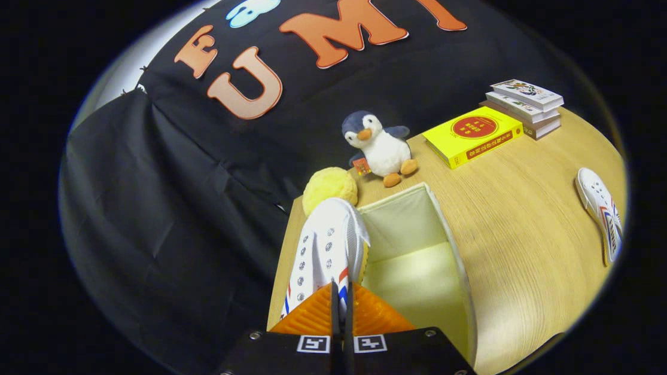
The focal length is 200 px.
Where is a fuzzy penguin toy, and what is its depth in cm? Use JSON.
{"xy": [381, 143], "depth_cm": 46.5}
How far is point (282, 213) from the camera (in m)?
1.066
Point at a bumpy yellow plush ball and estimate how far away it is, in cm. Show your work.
Position in the image: (331, 182)
Opposite edges: (303, 195), (356, 183)
Apparent size = √((356 − 303)² + (195 − 183)²) = 54 px
True size ≈ 14.6 cm
Distance = focal length × true size ÷ apparent size = 200 × 14.6 ÷ 54 = 54.1 cm
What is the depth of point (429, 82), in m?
0.516
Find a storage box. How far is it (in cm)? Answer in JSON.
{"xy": [416, 277], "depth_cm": 29.9}
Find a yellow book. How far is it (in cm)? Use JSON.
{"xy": [463, 137], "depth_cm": 41.8}
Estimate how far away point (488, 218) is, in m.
0.291
